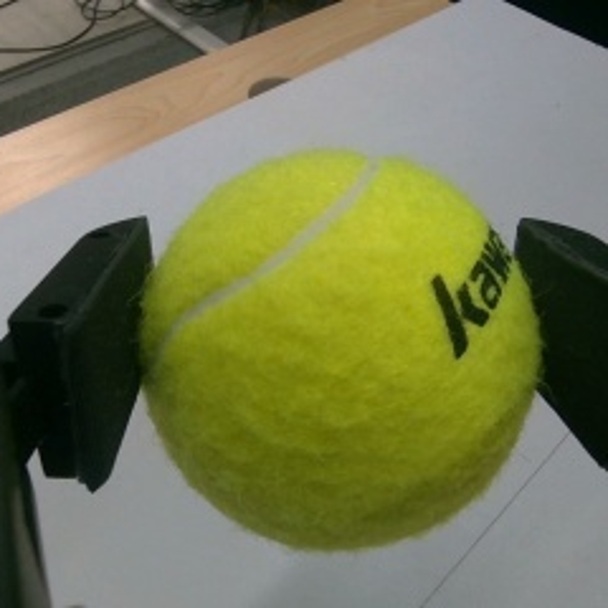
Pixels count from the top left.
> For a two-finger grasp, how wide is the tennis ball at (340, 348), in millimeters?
66
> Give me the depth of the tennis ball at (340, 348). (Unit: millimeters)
77
